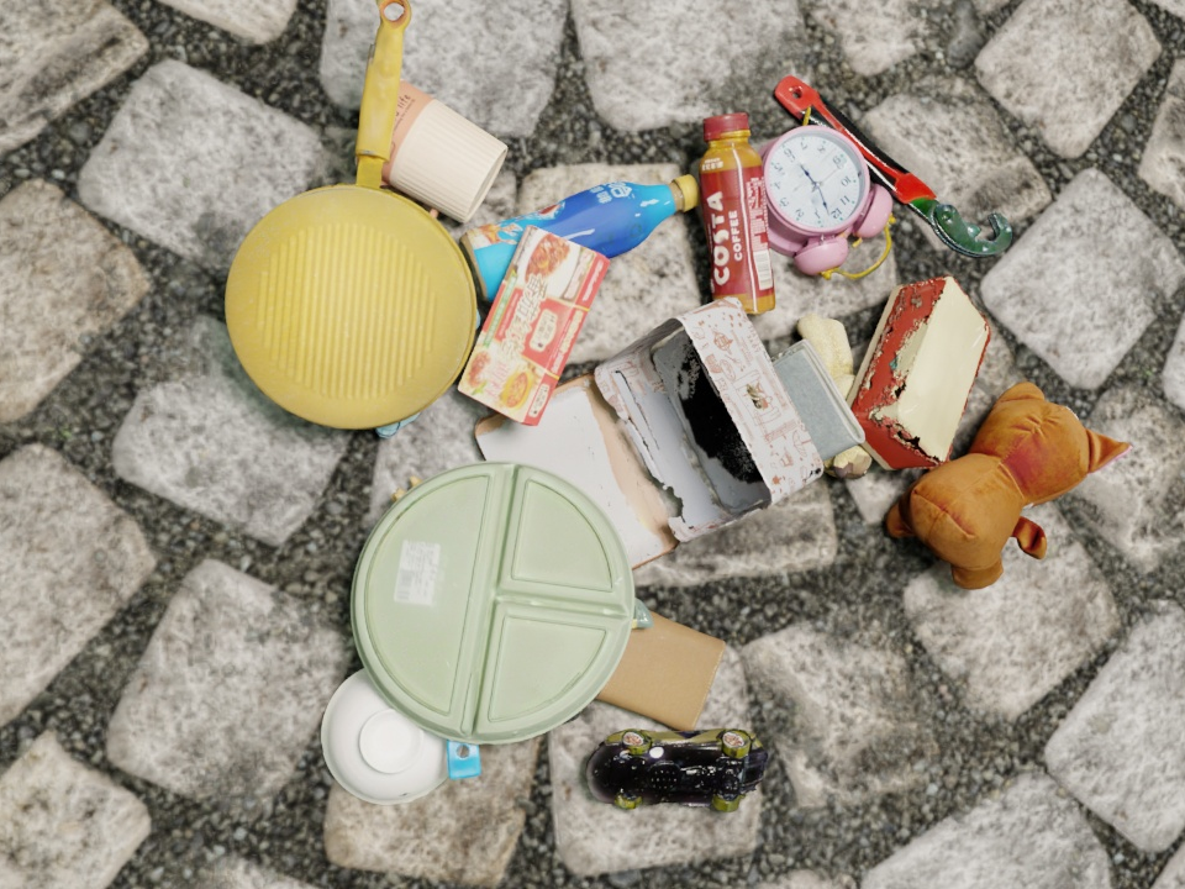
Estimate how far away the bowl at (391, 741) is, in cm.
92.0
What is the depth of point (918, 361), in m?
0.97
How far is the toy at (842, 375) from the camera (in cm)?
103.5
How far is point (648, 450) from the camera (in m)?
0.91
